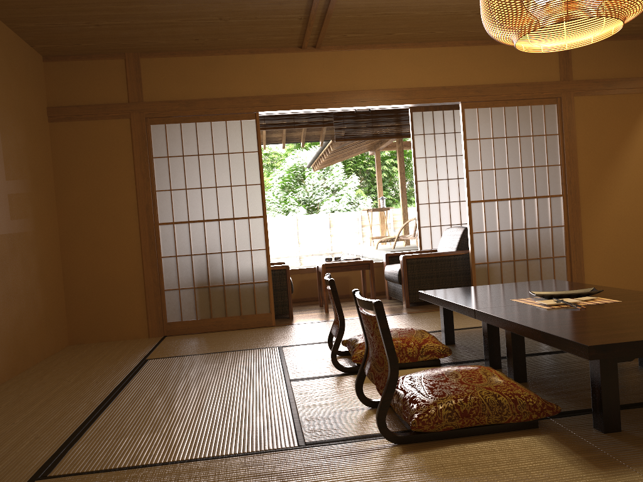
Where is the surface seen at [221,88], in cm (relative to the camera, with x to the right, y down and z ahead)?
(-89, -145, 495)

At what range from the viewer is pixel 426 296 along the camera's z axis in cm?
370

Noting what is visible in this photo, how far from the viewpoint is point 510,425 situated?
2.12 m

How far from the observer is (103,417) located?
269 centimetres

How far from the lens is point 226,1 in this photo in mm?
3952

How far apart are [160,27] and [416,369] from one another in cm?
323

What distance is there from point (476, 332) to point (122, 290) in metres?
3.02

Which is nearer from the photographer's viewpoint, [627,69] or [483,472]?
[483,472]

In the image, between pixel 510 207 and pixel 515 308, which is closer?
pixel 515 308

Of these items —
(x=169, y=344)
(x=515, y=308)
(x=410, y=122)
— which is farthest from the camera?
(x=410, y=122)

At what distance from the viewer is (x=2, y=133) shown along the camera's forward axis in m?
3.87

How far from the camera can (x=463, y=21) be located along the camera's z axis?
4.68m

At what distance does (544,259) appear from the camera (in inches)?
345

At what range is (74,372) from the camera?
3.75 m

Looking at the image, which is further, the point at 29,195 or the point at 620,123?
the point at 620,123

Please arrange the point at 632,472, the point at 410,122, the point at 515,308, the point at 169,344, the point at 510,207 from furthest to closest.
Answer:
the point at 410,122 > the point at 510,207 > the point at 169,344 > the point at 515,308 > the point at 632,472

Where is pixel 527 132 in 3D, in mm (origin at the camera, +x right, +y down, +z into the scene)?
(3238, -1885, 8739)

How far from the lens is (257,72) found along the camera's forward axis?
4.99m

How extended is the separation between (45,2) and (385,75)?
2.81m

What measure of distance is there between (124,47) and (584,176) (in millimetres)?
4376

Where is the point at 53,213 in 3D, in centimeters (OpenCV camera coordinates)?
(-228, -33, 474)

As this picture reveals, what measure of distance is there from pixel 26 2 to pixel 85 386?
257 cm

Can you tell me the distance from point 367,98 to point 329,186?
1361 centimetres
